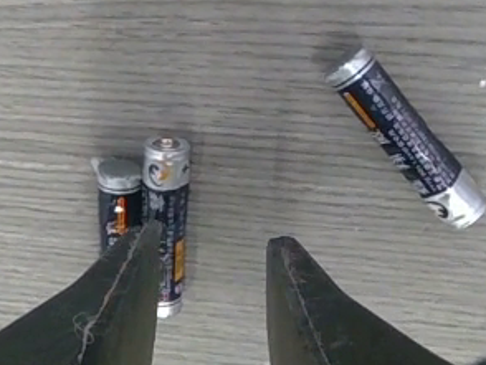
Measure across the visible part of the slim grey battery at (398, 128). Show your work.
Physical span ≈ 4.2 cm
Edge pixels: (342, 59), (473, 221)
Span in pixels = √((473 − 342)² + (221 − 59)²) = 208 px
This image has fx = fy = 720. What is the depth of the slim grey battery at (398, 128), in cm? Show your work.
Distance = focal length × physical span / span in pixels = 720 × 4.2 / 208 = 14.5 cm
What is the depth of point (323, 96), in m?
0.147
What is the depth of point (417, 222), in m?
0.154
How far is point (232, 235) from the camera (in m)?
0.163
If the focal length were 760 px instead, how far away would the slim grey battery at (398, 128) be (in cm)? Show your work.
Distance = focal length × physical span / span in pixels = 760 × 4.2 / 208 = 15.3 cm
